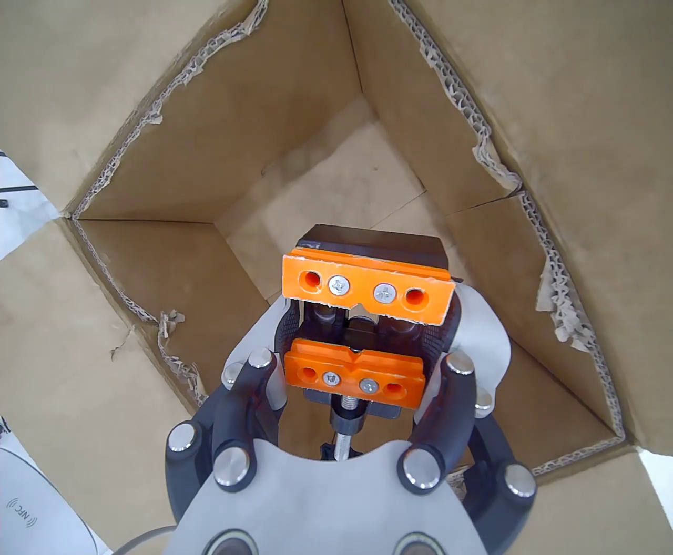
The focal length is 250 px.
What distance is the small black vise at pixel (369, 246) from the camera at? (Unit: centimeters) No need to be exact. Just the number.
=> 9
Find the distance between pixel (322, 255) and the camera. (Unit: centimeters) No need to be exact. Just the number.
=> 9
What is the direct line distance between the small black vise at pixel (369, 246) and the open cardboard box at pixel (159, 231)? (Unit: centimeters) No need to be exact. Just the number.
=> 23
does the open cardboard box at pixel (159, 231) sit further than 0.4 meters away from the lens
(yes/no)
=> no
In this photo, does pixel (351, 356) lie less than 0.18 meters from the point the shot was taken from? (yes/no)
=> yes
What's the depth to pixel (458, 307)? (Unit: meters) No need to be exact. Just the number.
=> 0.09
